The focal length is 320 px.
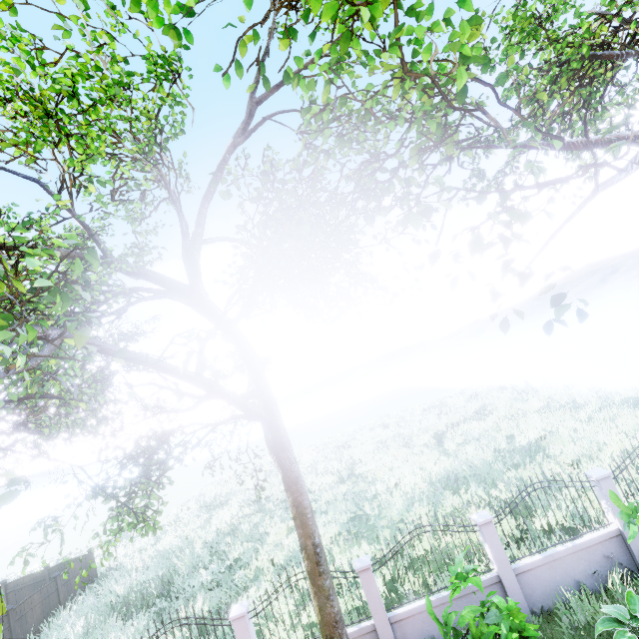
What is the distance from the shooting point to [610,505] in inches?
320

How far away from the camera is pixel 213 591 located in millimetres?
14023

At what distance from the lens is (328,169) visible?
4.43 meters

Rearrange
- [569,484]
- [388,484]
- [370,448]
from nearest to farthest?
1. [569,484]
2. [388,484]
3. [370,448]

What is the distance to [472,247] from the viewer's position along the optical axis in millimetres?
2010

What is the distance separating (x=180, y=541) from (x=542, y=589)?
20.5m

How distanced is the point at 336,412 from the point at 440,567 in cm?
6274

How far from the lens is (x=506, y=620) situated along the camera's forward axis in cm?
617

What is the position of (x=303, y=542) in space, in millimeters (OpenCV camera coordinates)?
(-369, 5001, 7160)

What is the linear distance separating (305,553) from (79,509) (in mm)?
79714

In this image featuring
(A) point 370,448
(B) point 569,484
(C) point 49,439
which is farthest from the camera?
(A) point 370,448

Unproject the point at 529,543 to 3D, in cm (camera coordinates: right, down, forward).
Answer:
(694, 740, 1055)

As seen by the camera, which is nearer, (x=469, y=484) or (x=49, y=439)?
(x=49, y=439)

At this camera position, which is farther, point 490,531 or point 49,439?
point 49,439

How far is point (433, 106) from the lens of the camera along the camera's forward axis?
11.5ft

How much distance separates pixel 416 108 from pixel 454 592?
9500 millimetres

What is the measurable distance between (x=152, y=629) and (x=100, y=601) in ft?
25.9

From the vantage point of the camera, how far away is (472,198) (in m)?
2.36

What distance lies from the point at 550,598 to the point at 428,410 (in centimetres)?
2805

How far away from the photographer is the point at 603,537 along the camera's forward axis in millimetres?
8078

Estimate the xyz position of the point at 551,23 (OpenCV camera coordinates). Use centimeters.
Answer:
(905, -1154, 1245)

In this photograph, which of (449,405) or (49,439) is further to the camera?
(449,405)

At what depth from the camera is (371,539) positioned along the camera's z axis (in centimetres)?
1330
